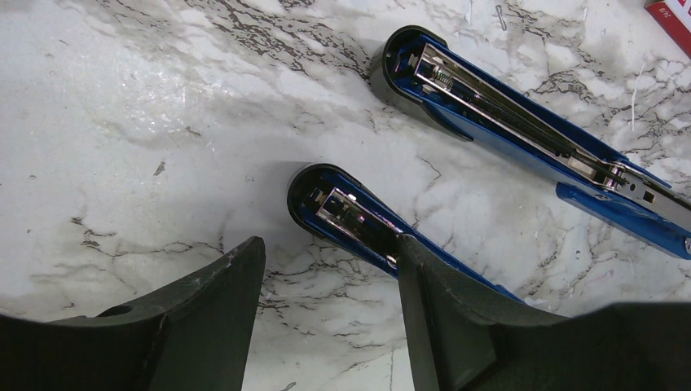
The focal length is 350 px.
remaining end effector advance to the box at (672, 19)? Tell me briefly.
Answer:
Around 125 millimetres to go.
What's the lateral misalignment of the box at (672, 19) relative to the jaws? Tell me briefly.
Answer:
About 194 millimetres to the right.
